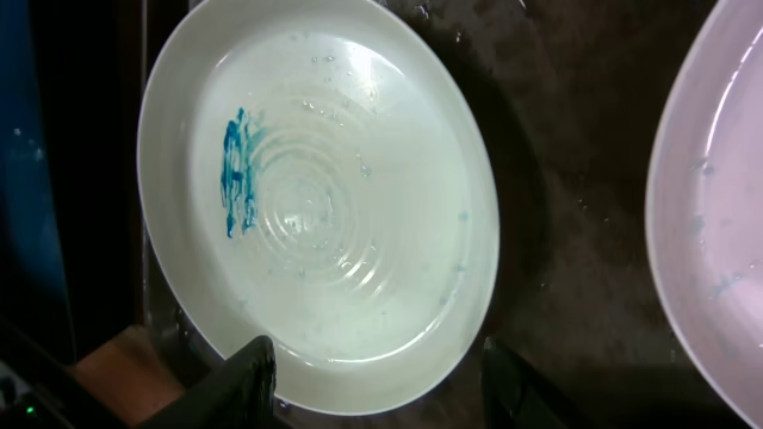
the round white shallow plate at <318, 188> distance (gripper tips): 9 centimeters
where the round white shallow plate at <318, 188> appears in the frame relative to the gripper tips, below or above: above
